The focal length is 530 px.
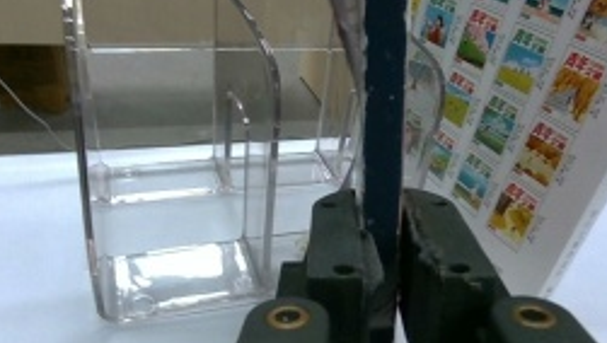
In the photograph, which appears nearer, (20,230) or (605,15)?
(605,15)

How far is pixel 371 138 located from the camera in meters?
0.09

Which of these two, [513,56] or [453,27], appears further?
[453,27]

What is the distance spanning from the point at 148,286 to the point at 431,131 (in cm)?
16.5

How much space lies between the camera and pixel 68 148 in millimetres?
1606

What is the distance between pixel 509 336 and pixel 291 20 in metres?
0.30

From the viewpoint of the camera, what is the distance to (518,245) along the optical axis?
0.28 metres

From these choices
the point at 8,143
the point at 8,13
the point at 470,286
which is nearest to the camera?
the point at 470,286

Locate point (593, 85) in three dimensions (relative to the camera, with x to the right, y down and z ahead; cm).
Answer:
(13.4, -4.0, 23.4)

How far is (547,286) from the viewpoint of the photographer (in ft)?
0.87

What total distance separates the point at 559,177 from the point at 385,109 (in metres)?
0.20

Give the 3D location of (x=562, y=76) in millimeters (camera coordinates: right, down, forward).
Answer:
(126, -46, 248)

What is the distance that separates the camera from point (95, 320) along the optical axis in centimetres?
25.5

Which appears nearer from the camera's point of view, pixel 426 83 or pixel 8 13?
pixel 426 83

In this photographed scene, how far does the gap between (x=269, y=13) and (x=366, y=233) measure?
27.3 cm

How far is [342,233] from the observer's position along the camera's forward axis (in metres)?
0.09

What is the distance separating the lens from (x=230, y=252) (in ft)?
0.99

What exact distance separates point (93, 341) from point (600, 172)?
9.76 inches

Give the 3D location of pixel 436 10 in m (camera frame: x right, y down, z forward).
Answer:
(0.080, -0.096, 0.313)

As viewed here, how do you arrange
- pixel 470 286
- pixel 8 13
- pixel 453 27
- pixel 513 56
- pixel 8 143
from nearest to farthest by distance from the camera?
1. pixel 470 286
2. pixel 513 56
3. pixel 453 27
4. pixel 8 13
5. pixel 8 143

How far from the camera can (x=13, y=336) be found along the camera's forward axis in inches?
9.57

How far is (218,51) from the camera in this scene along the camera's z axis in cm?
33.4
